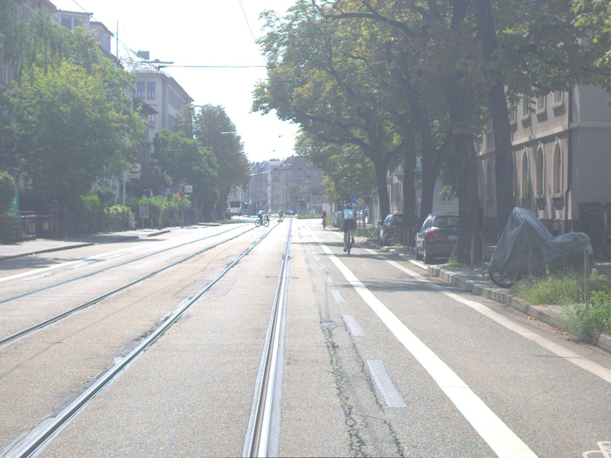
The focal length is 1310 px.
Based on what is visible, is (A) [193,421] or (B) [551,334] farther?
(B) [551,334]

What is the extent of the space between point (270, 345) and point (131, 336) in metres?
1.82

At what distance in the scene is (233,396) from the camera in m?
10.8

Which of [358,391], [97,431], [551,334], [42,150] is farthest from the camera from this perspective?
[42,150]

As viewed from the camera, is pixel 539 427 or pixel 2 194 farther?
pixel 2 194

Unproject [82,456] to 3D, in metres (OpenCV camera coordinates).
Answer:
(-1.37, 1.39, 8.03)

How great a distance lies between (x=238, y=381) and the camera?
11.6 meters

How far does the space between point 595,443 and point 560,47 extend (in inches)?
909

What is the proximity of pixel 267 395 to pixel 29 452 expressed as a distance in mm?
2903

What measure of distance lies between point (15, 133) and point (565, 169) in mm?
33055

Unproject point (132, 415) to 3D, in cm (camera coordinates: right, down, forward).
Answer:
(-130, 139, 983)

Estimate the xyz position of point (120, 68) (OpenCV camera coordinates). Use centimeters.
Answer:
(-1002, -863, 7100)

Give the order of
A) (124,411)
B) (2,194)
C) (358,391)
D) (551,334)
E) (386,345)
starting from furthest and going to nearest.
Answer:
(2,194) → (551,334) → (386,345) → (358,391) → (124,411)

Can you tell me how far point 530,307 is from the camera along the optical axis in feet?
67.6

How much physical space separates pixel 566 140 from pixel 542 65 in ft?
39.3

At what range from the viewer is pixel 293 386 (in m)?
11.5

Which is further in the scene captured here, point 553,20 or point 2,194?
point 2,194

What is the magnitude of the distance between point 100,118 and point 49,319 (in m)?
50.4

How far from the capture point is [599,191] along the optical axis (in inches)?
1583

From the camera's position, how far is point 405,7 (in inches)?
1321

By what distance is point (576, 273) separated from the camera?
24070 millimetres

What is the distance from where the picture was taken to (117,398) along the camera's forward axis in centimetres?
1066

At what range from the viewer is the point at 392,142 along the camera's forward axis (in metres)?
65.0
